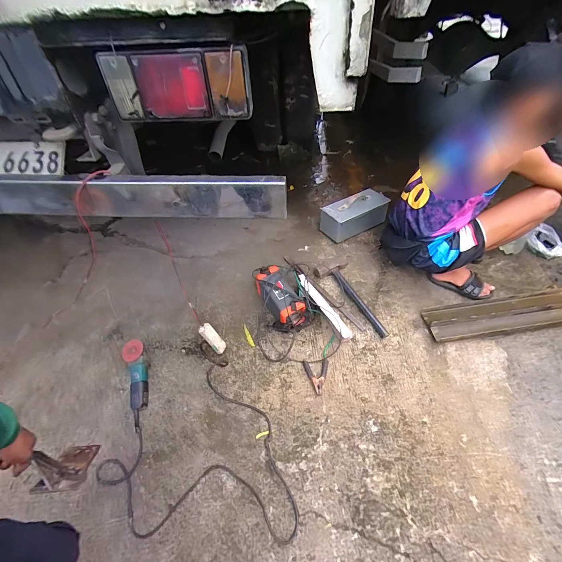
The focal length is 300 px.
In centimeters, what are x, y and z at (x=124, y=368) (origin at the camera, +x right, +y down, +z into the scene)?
(-70.6, 39.6, 136.8)

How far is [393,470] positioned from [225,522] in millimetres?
593

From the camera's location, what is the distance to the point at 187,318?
1458 mm

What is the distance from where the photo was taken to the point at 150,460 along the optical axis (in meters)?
1.141

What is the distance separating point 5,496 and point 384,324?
1655 mm

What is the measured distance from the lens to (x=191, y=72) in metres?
0.677

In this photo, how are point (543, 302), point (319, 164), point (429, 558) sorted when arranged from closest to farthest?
point (429, 558) → point (543, 302) → point (319, 164)

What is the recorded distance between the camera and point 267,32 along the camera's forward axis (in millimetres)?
763

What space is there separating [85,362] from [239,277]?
2.694 feet

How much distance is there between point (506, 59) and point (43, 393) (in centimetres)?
224.7

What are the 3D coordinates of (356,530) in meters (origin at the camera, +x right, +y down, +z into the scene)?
(0.239, 0.790, 0.956)

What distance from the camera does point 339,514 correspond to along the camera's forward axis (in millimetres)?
984

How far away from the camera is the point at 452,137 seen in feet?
3.894

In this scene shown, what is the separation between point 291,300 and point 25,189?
0.940 m

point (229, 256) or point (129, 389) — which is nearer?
point (129, 389)

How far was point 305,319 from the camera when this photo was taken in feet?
4.353

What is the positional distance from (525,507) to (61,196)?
5.607 feet

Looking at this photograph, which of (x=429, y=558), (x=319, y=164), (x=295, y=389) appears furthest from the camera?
(x=319, y=164)

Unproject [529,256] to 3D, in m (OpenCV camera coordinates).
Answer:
(1.330, -0.130, 1.617)

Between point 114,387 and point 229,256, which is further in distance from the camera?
point 229,256

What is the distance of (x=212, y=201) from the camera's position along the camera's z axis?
2.608 ft

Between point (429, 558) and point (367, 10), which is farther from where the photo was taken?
point (429, 558)

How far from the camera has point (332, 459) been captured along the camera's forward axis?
1073mm
